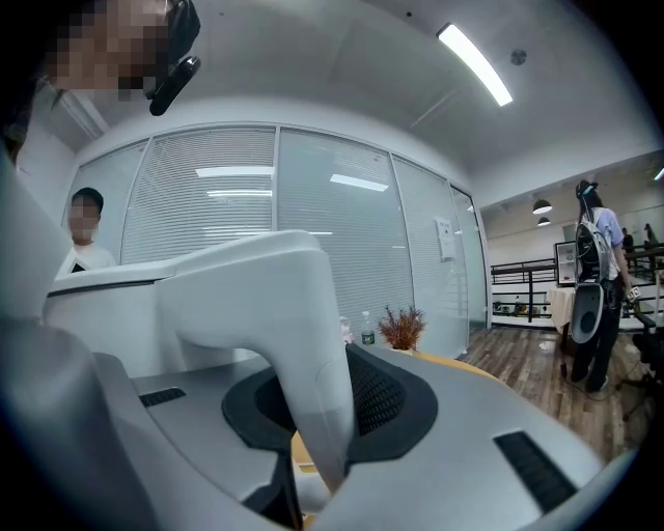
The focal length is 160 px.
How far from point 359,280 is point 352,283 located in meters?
0.059

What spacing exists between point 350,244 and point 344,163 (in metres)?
0.661

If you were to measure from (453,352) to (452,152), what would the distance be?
9.778 ft

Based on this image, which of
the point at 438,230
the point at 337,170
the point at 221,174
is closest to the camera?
the point at 221,174

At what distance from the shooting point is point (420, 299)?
122.9 cm

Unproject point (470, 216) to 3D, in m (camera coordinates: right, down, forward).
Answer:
(2.004, -0.738, 1.821)

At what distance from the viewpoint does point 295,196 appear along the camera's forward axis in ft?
3.070

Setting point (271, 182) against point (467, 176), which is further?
point (467, 176)

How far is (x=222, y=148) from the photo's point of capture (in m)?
0.769

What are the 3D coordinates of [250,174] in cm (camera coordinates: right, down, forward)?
(-52.9, -57.9, 83.8)

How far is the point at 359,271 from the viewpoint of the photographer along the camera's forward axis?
3.417ft

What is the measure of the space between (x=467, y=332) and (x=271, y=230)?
236.4cm

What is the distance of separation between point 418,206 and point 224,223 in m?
1.571

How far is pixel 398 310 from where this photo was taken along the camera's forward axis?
1132 millimetres

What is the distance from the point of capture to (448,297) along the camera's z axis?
4.584 feet

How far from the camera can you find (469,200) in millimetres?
1899

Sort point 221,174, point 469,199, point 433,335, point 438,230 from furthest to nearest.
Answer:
1. point 469,199
2. point 438,230
3. point 433,335
4. point 221,174

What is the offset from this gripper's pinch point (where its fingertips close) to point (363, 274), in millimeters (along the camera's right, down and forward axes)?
(205, 2, 945)

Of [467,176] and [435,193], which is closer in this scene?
[435,193]

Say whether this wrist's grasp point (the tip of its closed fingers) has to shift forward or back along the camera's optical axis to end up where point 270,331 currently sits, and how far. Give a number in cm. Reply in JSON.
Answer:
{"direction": "back", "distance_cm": 4.9}

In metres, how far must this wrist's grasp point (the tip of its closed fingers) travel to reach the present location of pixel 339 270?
0.889

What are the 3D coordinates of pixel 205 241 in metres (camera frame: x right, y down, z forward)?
(-0.716, -0.140, 0.724)

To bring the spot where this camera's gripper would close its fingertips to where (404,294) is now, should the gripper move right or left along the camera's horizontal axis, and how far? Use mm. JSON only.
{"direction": "right", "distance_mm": 555}

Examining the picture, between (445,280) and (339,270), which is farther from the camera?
(445,280)

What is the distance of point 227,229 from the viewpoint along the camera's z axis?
775 mm

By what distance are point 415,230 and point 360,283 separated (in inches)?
28.95

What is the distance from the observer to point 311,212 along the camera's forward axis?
37.96 inches
